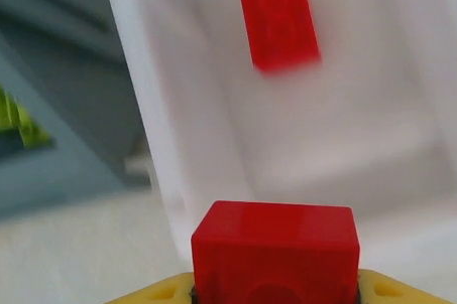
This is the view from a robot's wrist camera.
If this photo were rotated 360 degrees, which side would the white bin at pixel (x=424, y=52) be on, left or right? right
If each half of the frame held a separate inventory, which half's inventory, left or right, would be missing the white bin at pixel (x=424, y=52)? left
